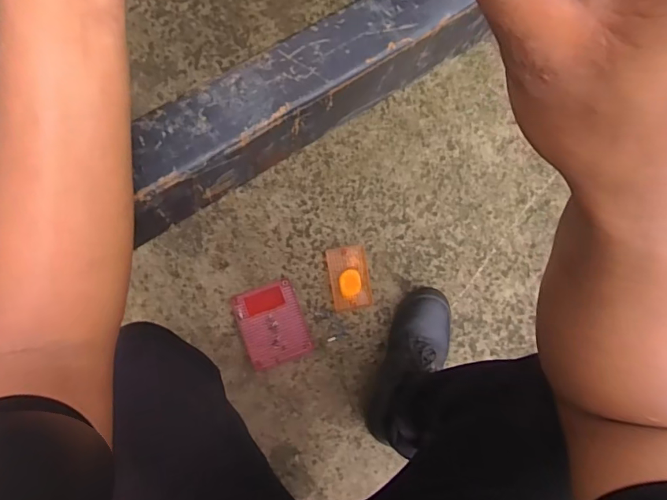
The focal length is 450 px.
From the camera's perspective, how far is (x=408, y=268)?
2.956ft

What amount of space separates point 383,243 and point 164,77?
538 millimetres

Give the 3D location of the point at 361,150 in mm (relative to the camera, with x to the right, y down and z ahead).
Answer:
(57, -202, 915)

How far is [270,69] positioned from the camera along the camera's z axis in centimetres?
38.0

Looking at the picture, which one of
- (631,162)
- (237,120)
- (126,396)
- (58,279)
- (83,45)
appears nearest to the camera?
(631,162)

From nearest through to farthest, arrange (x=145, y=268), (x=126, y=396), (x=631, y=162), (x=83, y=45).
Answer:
(x=631, y=162), (x=83, y=45), (x=126, y=396), (x=145, y=268)

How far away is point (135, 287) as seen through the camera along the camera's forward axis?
82.9 centimetres

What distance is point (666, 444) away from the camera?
275mm

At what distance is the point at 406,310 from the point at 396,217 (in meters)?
0.192

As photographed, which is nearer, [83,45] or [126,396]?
[83,45]

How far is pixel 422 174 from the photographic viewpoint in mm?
922

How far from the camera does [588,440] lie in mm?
309

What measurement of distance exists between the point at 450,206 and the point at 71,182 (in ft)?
2.516

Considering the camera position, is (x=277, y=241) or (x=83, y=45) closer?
(x=83, y=45)

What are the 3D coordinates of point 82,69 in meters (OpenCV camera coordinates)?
(-0.141, -0.101, 0.253)

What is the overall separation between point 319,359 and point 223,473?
34.6 centimetres

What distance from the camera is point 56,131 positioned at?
26.0 cm

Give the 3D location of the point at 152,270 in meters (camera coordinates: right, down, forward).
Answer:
(-0.336, 0.038, 0.838)

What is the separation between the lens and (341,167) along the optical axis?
904 mm

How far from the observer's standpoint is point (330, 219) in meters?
0.895

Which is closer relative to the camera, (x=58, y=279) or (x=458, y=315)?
(x=58, y=279)

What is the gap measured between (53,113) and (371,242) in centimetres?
68.7

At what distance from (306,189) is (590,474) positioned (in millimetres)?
693
